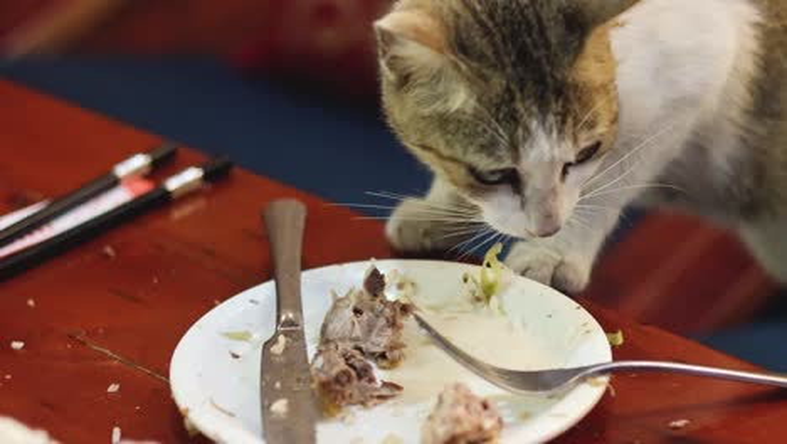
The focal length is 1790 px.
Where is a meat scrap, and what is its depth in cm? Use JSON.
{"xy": [359, 347], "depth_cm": 76.4}
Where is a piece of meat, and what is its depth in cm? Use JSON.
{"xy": [367, 322], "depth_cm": 77.0}
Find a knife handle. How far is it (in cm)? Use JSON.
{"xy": [286, 258], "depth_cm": 81.8}
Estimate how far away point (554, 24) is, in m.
0.82
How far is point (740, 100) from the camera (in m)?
0.97
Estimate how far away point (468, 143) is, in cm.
82.8
